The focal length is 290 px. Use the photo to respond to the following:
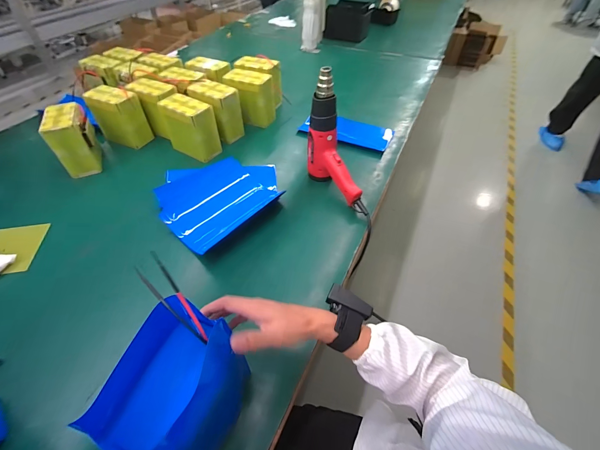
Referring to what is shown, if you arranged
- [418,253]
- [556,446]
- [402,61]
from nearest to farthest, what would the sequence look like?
[556,446]
[402,61]
[418,253]

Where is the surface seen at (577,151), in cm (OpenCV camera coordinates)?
(178.7, -47.2, 188.2)

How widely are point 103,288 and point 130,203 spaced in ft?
0.79

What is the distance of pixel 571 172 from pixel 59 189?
9.020 ft

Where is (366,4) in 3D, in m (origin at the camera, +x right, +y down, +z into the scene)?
(0.361, -1.189, 1.575)

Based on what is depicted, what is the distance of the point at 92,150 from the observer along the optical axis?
2.605 ft

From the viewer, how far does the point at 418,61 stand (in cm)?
130.6

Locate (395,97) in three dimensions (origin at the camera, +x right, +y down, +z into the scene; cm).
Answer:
(33.7, -45.1, 103.3)

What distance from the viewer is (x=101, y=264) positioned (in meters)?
0.62

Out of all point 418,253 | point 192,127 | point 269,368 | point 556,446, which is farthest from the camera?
point 418,253

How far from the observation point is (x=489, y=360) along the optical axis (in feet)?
3.93

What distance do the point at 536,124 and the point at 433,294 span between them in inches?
65.60

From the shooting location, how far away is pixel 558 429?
1.59m

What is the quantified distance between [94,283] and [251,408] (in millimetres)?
410

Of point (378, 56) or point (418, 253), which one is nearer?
point (378, 56)

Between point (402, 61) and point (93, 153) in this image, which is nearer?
point (93, 153)

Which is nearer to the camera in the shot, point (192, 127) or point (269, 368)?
point (269, 368)

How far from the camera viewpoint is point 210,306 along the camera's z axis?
391mm

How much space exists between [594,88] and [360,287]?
189.8 centimetres

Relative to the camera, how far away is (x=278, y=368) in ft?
1.52

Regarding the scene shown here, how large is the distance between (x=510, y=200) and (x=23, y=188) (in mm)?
2279

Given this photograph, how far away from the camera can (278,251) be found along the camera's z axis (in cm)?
63.6

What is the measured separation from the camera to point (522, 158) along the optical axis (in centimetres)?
227.9
